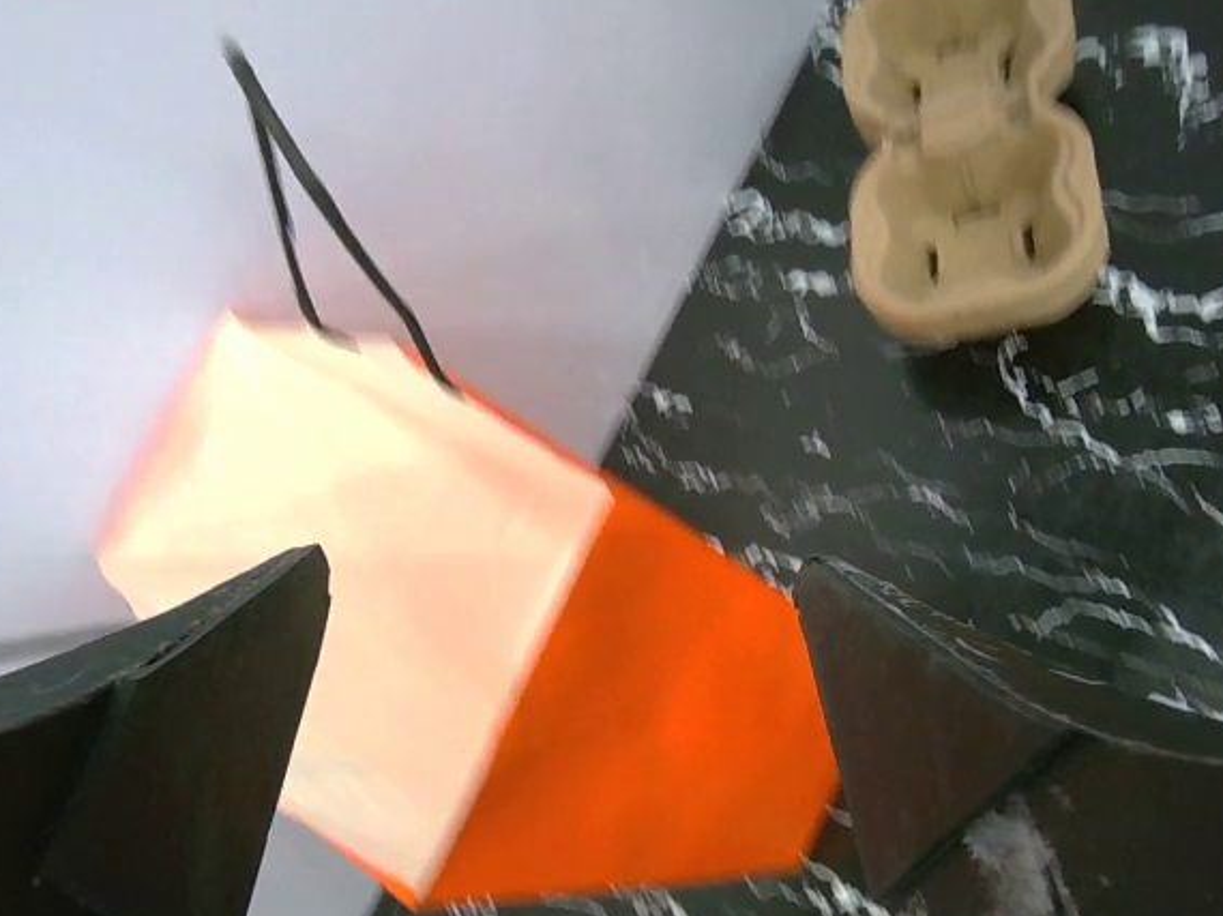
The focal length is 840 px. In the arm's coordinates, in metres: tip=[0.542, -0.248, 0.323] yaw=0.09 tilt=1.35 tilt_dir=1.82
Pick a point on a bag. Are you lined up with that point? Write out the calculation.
Bag: at (561, 702)
Going straight down, the gripper lands at: (940, 750)
Offset right in the picture ~ -0.040 m
Offset up in the picture ~ -0.010 m (measured parallel to the ground, though from here the point appears above the landing spot)
Picture right, in the arm's axes = (cos(yaw), sin(yaw)) = (cos(0.09), sin(0.09)) = (0.996, 0.090)
Picture up, in the arm's axes = (-sin(yaw), cos(yaw)) = (-0.090, 0.996)
Move = offset right * picture right + offset up * picture up = -0.040 * (0.996, 0.090) + (-0.010) * (-0.090, 0.996) = (-0.039, -0.014) m
New position = tip + move = (0.542, -0.248) + (-0.039, -0.014) = (0.503, -0.262) m
Length of the move = sqrt((-0.039)**2 + (-0.014)**2) = 0.041 m
Lined up (within 0.02 m)? 0.041 >= 0.02, so no
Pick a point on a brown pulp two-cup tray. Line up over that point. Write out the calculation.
Brown pulp two-cup tray: at (977, 198)
Going straight down, the gripper lands at: (940, 750)
Offset right in the picture ~ 0.070 m
Offset up in the picture ~ 0.256 m
Picture right, in the arm's axes = (cos(yaw), sin(yaw)) = (cos(0.09), sin(0.09)) = (0.996, 0.090)
Picture up, in the arm's axes = (-sin(yaw), cos(yaw)) = (-0.090, 0.996)
Move = offset right * picture right + offset up * picture up = 0.070 * (0.996, 0.090) + 0.256 * (-0.090, 0.996) = (0.047, 0.261) m
New position = tip + move = (0.542, -0.248) + (0.047, 0.261) = (0.589, 0.013) m
Length of the move = sqrt(0.047**2 + 0.261**2) = 0.265 m
Lined up before moving (within 0.02 m)? 0.265 >= 0.02, so no
